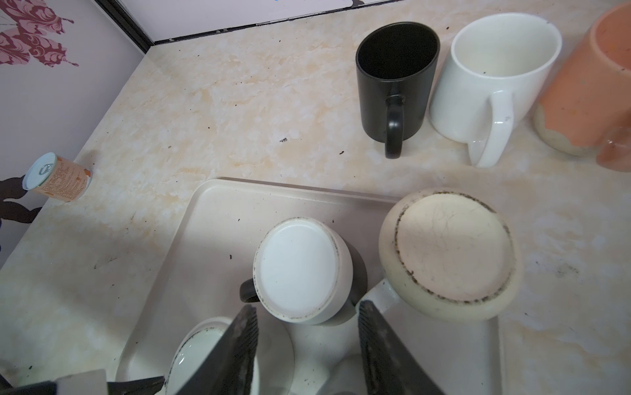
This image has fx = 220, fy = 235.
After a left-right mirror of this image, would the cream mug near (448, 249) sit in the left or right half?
left
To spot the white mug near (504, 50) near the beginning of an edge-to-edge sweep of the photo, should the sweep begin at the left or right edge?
right
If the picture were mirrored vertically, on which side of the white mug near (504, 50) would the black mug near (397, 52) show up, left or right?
left
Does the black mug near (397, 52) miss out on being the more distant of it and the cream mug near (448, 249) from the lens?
no
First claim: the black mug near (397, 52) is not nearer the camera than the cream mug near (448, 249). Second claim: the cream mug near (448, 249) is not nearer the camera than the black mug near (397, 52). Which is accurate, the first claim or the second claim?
the first claim
